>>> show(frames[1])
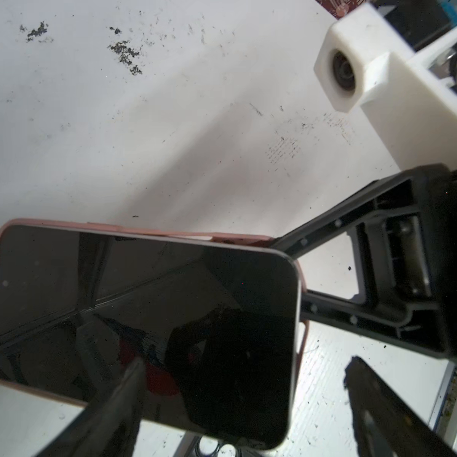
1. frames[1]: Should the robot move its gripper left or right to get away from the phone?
Right
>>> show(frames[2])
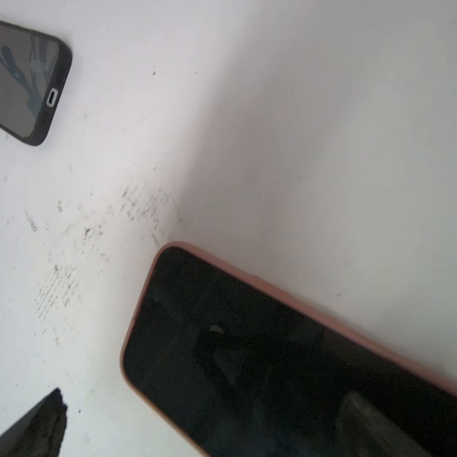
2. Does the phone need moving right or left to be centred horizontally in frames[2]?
Right
